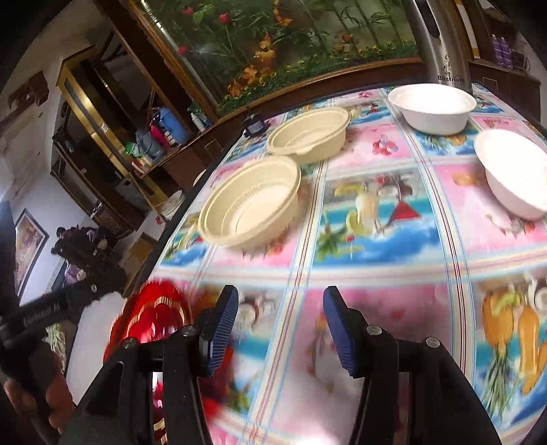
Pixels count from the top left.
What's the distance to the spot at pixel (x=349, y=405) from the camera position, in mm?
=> 103 mm.
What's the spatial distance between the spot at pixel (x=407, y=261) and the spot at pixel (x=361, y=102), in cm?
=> 43.2 cm.
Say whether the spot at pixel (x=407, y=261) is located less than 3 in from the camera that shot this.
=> No.
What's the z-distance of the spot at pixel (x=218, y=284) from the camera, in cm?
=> 23.9 cm.
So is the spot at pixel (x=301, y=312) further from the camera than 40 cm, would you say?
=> No.
